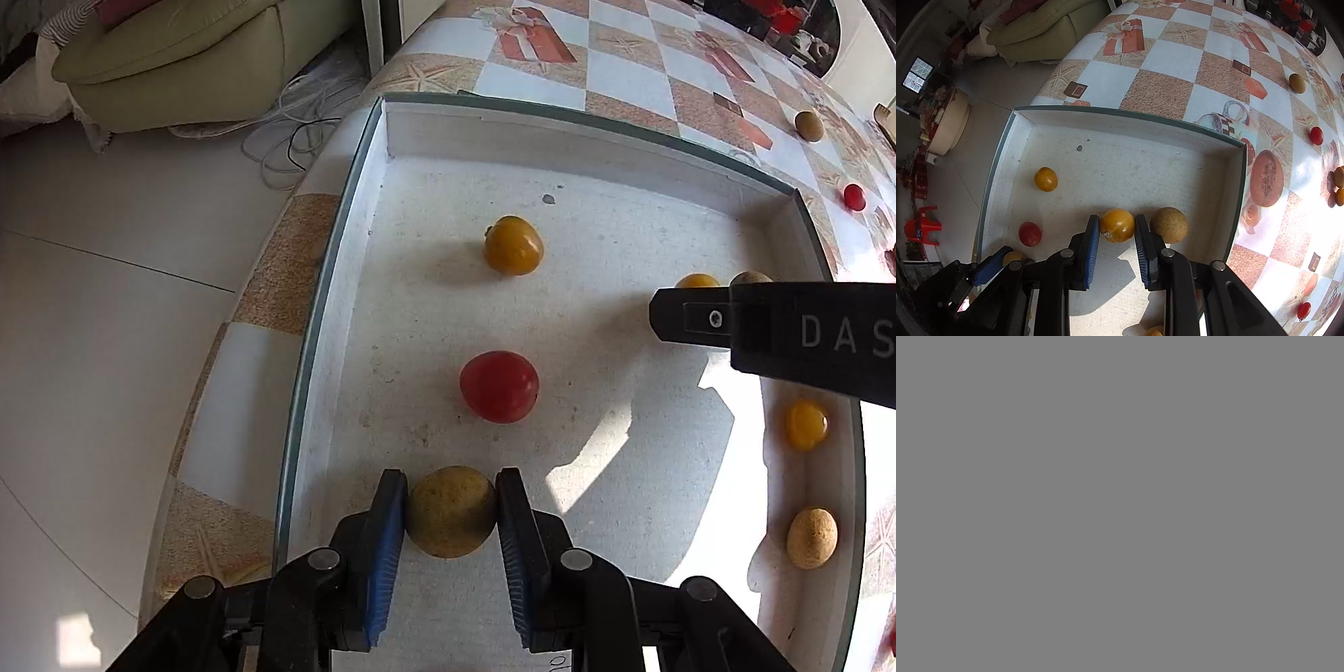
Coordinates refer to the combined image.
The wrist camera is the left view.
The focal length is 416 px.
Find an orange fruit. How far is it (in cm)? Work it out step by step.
Position in the image: (513, 244)
Edges: (501, 273), (527, 220)
Apparent size = sqrt((527 - 501)**2 + (273 - 220)**2) = 59 px
Real size ~ 2.1 cm
Depth = focal length * real size / apparent size = 416 * 2.1 / 59 = 14.8 cm
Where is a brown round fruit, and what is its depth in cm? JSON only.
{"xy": [451, 511], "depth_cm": 10.6}
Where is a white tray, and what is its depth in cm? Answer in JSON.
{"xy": [582, 137], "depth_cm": 15.3}
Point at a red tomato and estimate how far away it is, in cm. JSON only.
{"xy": [499, 384], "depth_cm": 12.1}
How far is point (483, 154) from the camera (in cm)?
16.9
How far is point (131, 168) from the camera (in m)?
0.945
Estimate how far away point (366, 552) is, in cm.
8.1
